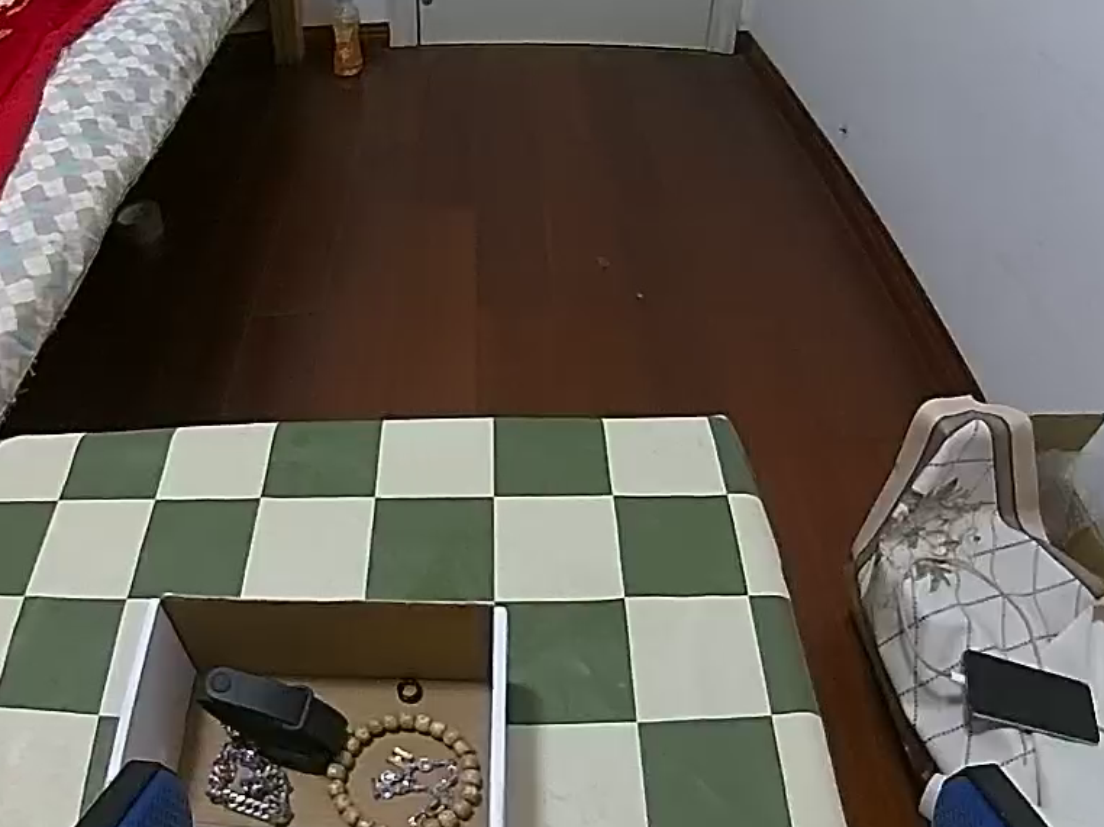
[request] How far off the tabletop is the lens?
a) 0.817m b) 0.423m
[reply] b
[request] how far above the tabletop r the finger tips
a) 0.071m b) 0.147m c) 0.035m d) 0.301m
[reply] d
